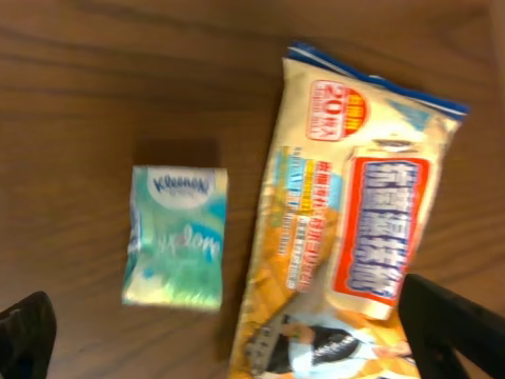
State the lateral offset of the pale green packet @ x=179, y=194 with respect to the gripper tips. Answer: Maybe 2.1 centimeters to the left.
what is distance of the pale green packet to the camera Answer: The camera is 18.9 centimeters from the pale green packet.
